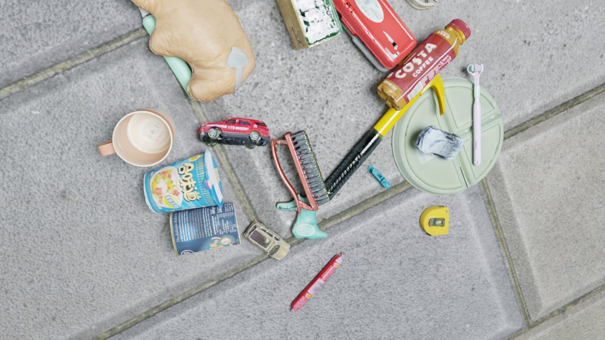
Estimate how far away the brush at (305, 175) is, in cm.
75.6
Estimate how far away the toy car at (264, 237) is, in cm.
79.6
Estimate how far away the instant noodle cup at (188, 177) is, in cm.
71.8
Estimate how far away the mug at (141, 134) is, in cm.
67.8
